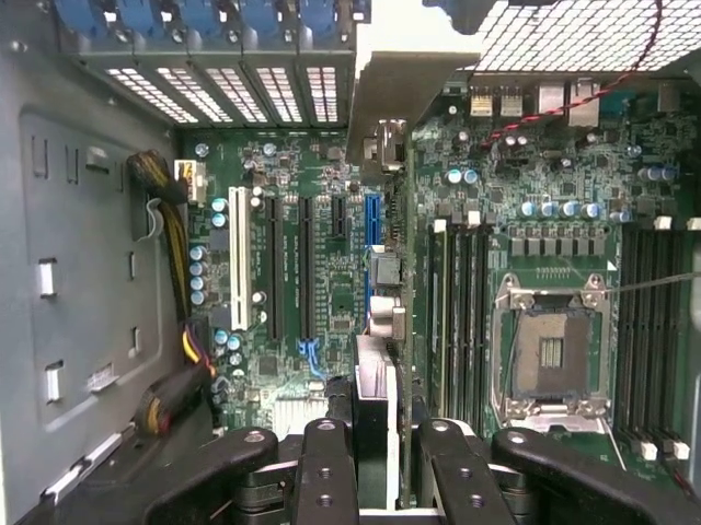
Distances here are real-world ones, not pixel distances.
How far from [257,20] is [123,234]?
0.390 feet

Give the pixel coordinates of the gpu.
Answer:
(378, 283)

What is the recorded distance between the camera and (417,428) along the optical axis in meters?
0.117

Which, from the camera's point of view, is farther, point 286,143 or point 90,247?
point 286,143

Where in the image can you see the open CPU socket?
(551, 351)

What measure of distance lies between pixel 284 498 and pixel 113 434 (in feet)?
0.436

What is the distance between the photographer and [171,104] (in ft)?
0.706

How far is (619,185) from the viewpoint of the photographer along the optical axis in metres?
0.271

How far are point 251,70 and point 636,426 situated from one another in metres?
0.311

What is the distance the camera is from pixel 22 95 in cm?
14.0

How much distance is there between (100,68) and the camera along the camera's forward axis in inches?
6.64

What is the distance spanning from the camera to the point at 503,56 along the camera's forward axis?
211 millimetres

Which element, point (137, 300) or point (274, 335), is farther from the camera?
point (274, 335)

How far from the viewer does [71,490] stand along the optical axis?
6.25 inches

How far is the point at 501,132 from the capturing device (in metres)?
0.238

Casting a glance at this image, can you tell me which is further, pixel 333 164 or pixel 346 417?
pixel 333 164

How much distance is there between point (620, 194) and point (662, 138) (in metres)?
0.044

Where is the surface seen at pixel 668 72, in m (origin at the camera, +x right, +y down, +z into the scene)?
(0.173, -0.106, 0.231)

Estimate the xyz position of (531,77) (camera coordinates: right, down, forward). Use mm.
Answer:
(99, -104, 232)
